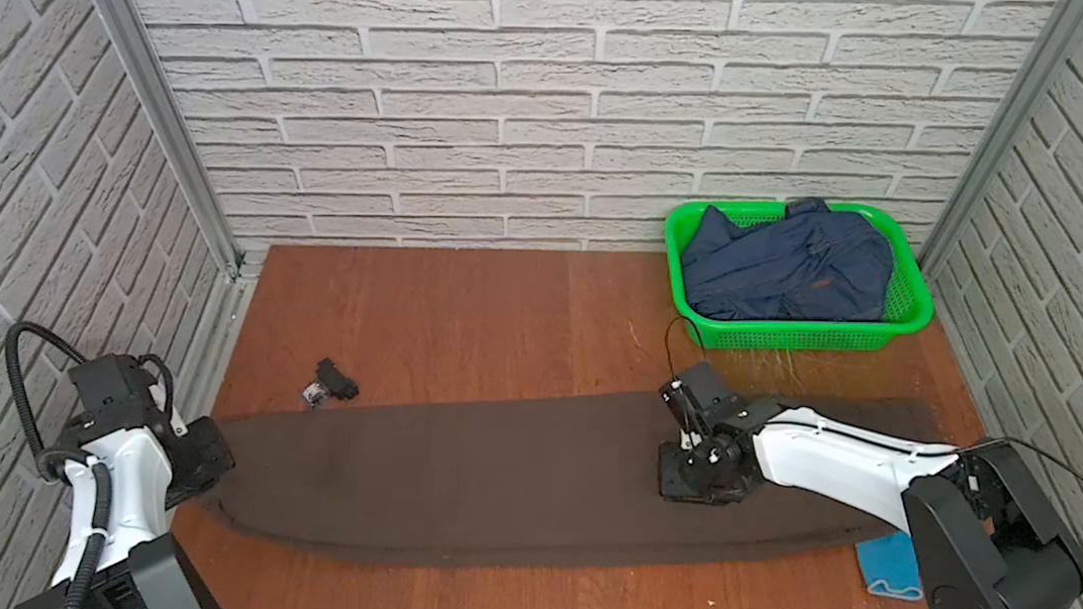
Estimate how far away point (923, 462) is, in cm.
54.4
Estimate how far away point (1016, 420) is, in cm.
105.3
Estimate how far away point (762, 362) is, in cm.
111.6
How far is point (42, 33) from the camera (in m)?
0.804
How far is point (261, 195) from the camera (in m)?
1.184
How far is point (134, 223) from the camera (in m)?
0.994
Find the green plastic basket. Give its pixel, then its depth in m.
(909, 307), 1.103 m
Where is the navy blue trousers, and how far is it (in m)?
(818, 263), 1.143 m
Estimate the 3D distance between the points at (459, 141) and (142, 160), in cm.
44.1
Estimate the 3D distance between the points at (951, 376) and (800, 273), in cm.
27.2
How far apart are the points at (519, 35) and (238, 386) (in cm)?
63.8
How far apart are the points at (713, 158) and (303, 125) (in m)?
0.626
